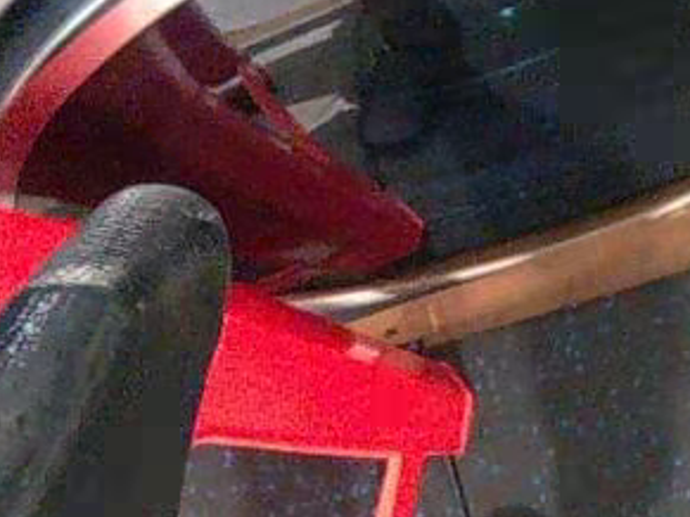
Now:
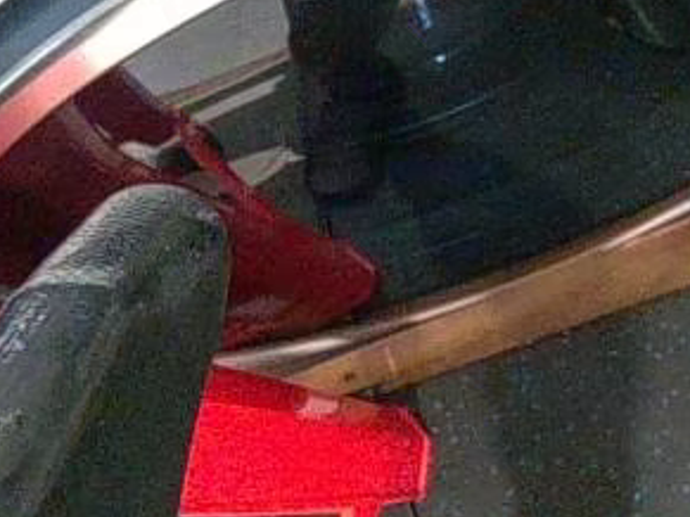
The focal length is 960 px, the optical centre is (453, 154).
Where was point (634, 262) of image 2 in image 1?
[680, 230]
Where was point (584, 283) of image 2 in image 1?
[631, 249]
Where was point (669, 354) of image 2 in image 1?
out of view
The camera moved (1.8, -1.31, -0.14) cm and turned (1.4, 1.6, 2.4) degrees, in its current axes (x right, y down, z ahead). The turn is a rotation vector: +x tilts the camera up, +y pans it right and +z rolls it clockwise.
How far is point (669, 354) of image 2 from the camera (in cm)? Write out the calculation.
Same point in image 1: out of view, so can't triangulate
Estimated depth ≈ 66.6 cm
